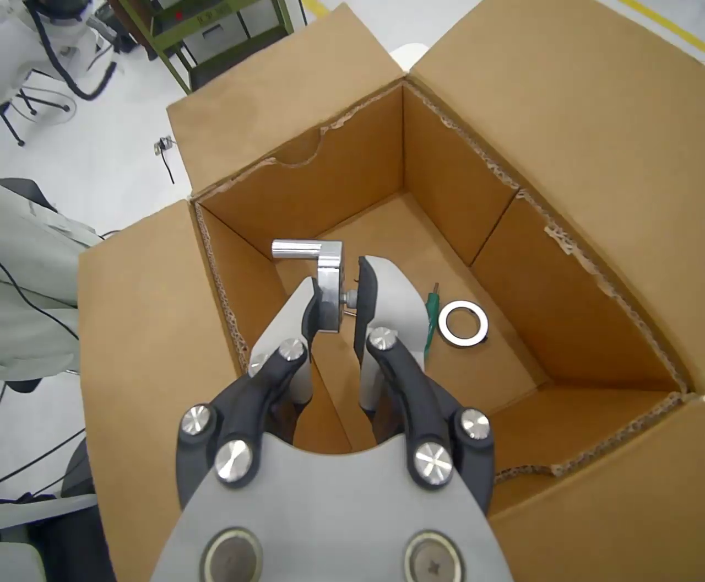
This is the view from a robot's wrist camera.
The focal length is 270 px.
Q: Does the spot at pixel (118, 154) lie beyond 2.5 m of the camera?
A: nope
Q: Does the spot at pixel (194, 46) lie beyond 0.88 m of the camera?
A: yep
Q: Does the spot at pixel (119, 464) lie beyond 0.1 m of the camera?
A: yep
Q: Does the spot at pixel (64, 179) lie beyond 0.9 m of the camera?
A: yep
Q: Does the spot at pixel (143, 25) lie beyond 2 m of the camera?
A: nope
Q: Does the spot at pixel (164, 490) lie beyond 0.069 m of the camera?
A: yep
